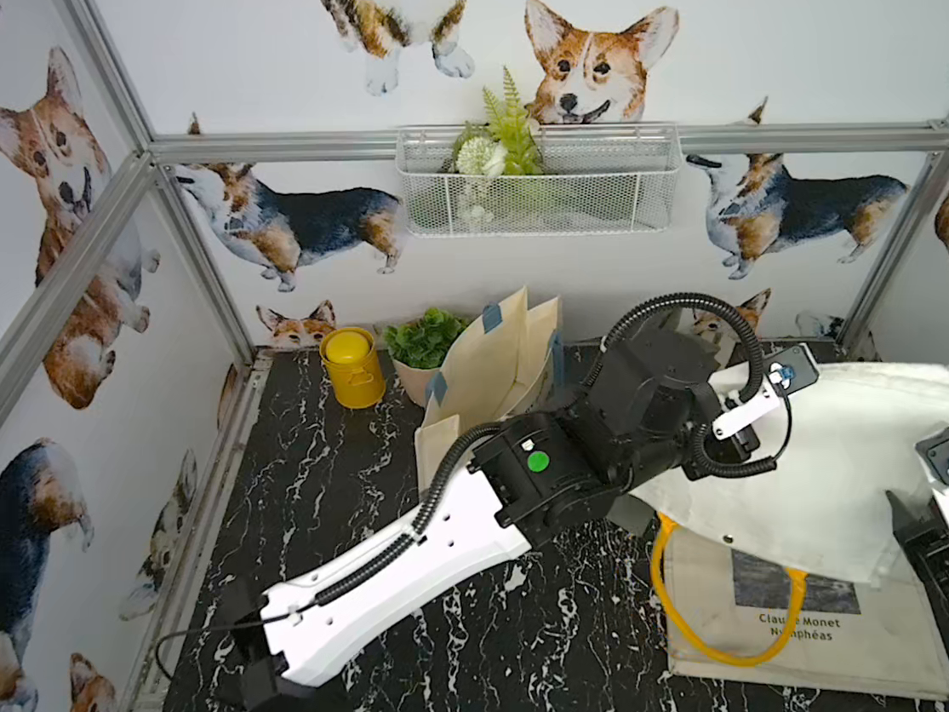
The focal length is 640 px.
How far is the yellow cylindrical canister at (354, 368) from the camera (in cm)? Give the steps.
Edges: (344, 328), (363, 409)
Real size ≈ 15.0 cm
Apparent size = √((363 − 344)² + (409 − 328)²) = 83 px
Distance from the camera = focal length × real size / apparent size = 640 × 15.0 / 83 = 115.7 cm
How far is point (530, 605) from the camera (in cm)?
91.3
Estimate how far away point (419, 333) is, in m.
1.039
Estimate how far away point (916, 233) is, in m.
1.058
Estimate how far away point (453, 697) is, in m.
0.831
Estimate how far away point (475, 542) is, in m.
0.419
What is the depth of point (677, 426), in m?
0.438
